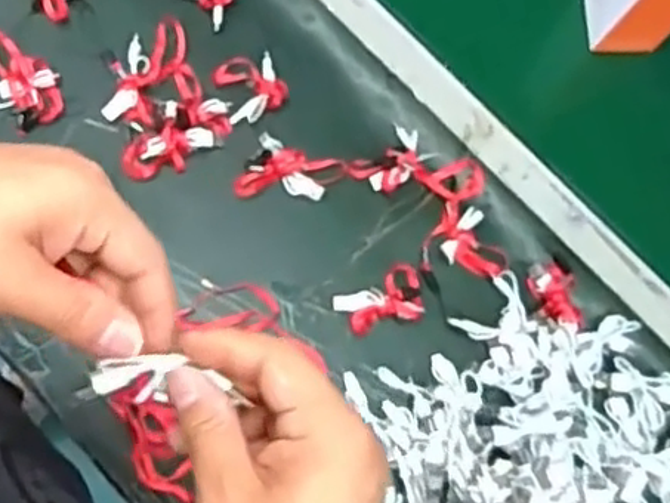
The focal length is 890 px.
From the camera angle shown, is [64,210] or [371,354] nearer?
[64,210]

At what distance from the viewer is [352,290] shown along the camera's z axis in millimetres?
751

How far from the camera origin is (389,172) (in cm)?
76.6

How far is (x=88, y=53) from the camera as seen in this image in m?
0.77

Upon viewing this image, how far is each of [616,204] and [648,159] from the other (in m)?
0.06

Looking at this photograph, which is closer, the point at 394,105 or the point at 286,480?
the point at 286,480

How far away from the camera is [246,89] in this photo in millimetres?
770

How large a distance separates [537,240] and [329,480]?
48.6cm

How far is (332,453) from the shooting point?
12.89 inches

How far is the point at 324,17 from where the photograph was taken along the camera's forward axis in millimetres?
800

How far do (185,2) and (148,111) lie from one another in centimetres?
11.0

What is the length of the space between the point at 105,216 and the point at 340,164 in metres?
0.43

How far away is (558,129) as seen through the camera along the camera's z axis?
1.03 metres

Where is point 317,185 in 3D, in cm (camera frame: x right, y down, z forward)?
(-1.7, -5.6, 76.3)

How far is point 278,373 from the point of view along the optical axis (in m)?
0.34

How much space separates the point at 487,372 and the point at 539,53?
47.4 centimetres

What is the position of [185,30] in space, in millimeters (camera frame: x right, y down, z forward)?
(-134, -196, 784)

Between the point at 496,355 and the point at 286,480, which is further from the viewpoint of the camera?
the point at 496,355

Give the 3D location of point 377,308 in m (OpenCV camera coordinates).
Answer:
(0.033, 0.047, 0.736)

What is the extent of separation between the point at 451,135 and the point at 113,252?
482mm

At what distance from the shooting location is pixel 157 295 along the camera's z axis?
373 millimetres
